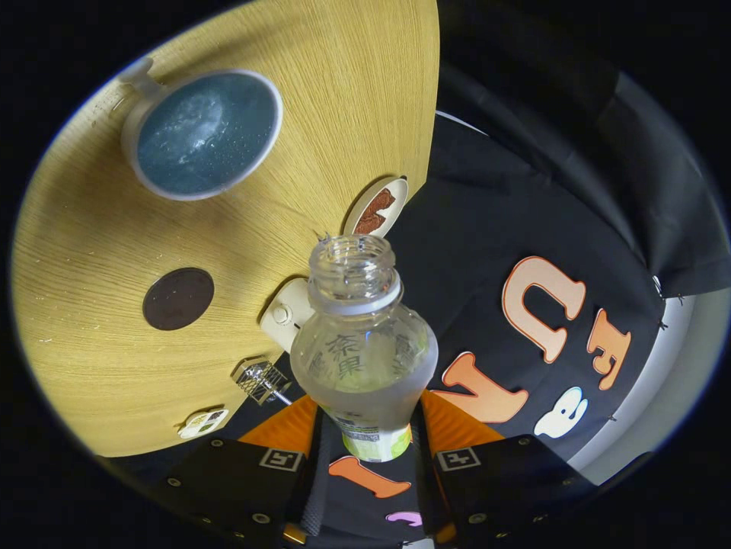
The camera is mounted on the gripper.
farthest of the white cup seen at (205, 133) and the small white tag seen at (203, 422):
The small white tag
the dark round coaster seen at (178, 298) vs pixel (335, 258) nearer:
Pixel (335, 258)
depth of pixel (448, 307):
65 centimeters
